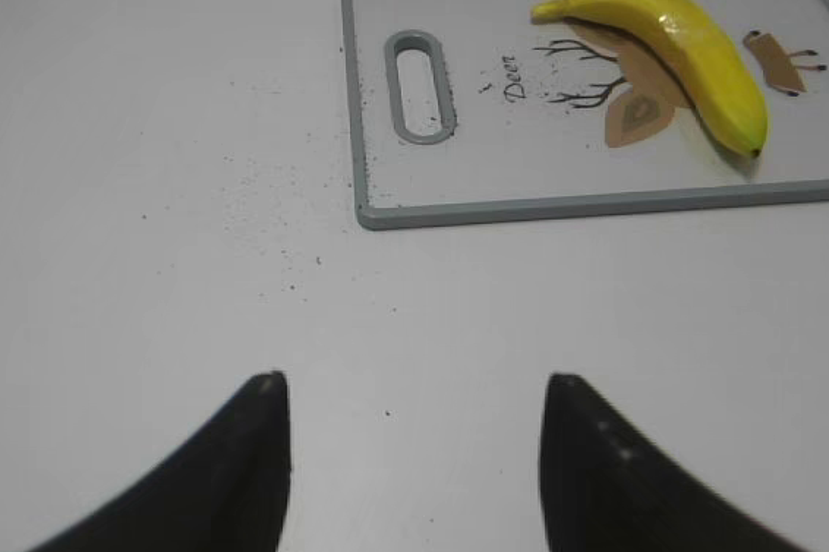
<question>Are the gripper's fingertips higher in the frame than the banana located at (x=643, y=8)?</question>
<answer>No.</answer>
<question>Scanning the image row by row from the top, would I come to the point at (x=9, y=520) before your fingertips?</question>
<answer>No.</answer>
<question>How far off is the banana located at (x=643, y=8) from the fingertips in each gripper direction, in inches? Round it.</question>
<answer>Move the gripper 6 inches right, 2 inches up and 16 inches forward.</answer>
